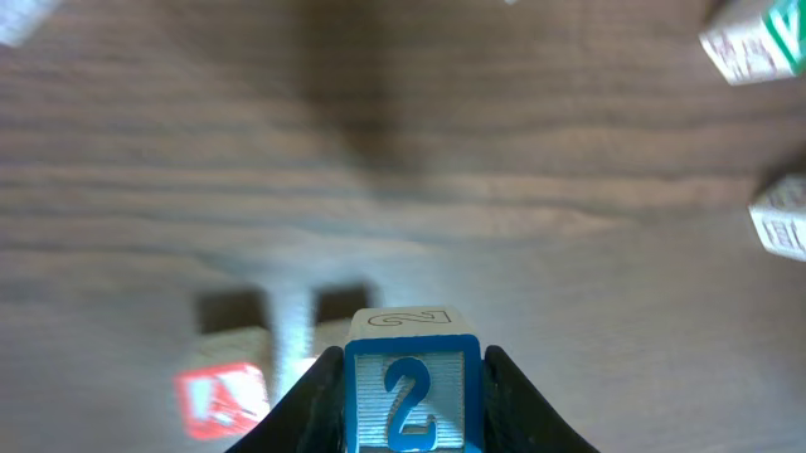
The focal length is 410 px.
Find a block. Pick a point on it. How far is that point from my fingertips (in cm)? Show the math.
Where the fingertips would meet: pixel (401, 371), depth ≈ 9.5 cm
Block: pixel (412, 351), depth ≈ 8.6 cm
Forward = object depth - fingertip depth = 8.6 - 9.5 = -0.9 cm
Right of the fingertips ≈ 0.2 cm
Down from the fingertips ≈ -0.7 cm
Distance = √(forward² + right² + down²) = √((-0.9)² + 0.2² + (-0.7)²) = 1.2 cm
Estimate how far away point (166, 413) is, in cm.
18.6
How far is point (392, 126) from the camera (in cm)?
17.8
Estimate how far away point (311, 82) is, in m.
0.168
